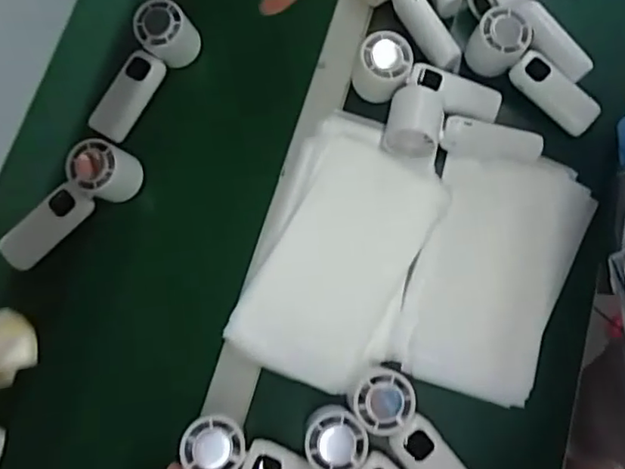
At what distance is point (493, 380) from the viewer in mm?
545

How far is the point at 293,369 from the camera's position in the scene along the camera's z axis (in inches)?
21.69

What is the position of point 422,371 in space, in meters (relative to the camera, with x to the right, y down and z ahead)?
(0.106, 0.131, 0.552)

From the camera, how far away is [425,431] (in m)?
0.51

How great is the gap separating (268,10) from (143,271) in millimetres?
288

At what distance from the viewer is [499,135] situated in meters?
0.58

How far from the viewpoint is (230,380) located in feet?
1.84

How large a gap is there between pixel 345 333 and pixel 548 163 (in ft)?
0.89

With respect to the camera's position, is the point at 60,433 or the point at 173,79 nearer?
the point at 60,433

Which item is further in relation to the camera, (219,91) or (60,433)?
(219,91)

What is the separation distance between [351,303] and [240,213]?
159 millimetres

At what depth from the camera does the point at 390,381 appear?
50.4cm

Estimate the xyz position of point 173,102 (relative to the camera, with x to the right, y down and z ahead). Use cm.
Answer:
(-15.1, -14.3, 63.5)

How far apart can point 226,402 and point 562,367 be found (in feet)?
1.09

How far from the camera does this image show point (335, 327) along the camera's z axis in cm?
56.4

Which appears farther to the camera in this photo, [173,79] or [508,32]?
[173,79]

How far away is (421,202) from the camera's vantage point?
0.58 metres

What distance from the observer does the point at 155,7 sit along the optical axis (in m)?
0.60

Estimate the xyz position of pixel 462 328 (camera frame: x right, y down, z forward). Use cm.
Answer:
(14.7, 9.3, 56.2)

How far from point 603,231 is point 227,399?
419 mm
